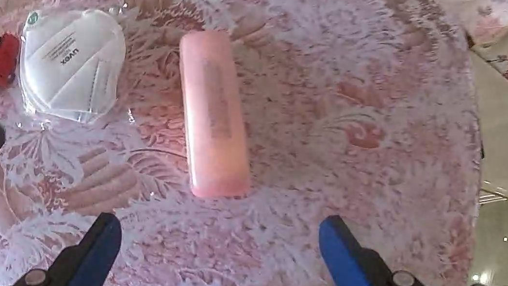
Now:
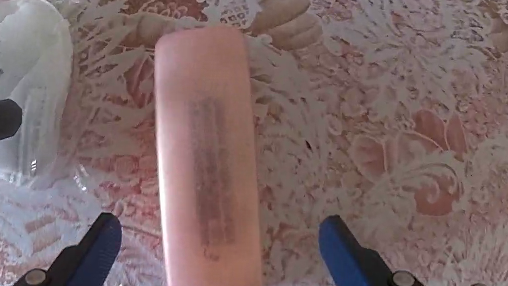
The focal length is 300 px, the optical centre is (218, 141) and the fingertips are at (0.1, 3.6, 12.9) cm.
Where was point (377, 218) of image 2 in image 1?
[321, 145]
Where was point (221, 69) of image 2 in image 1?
[219, 54]
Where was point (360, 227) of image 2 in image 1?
[310, 151]
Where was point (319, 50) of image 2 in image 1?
[272, 48]
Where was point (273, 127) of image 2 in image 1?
[247, 89]
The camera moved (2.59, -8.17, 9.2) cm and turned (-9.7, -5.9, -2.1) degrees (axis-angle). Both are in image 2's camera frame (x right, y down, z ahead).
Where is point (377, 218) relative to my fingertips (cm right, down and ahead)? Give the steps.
In image 1: (321, 145)
Lens distortion: too large to triangulate
Estimated depth ≈ 15.6 cm
Right of the camera ≈ 9.4 cm
Down from the camera ≈ 4.5 cm
Offset = (right, down, depth) - fingertips = (9.4, 4.5, 15.6) - (0.1, 3.6, 12.9) = (9.3, 0.9, 2.7) cm
Would closing now pinch that exact spot? no
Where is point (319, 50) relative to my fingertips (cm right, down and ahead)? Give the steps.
In image 1: (272, 48)
Lens distortion: small
With the camera's turn undone = (272, 48) rotated by (9.7, 5.9, 2.1) degrees = (315, -12)
Shift in y = -12 - 50 = -62 px
Pixels from centre = -12 - 141 = -153 px
Depth = (focal length × move down - pixels from centre × move ahead) / shift = (300 × (-8.17) - (-153) × 9.2) / (-62) = (-2451 - (-1407.6)) / (-62) = -1043.4 / (-62) = 16.8 cm
Right of the camera ≈ 6.0 cm
Down from the camera ≈ -5.5 cm
Offset = (right, down, depth) - fingertips = (6.0, -5.5, 16.8) - (0.1, 3.6, 12.9) = (5.9, -9.1, 3.9) cm
Would closing now pinch that exact spot? no
